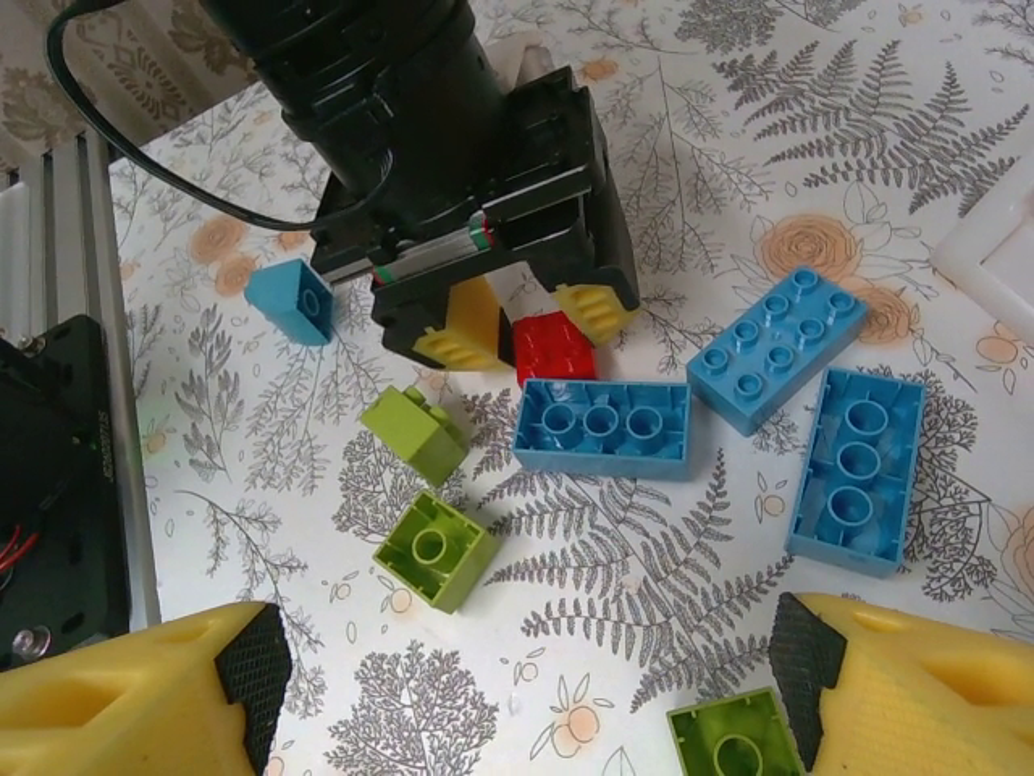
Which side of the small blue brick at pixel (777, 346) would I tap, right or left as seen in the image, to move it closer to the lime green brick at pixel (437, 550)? Right.
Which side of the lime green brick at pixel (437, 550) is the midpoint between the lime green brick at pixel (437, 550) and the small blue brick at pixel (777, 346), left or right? Right.
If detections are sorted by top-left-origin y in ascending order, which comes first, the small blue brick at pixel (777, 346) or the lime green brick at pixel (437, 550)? The small blue brick.
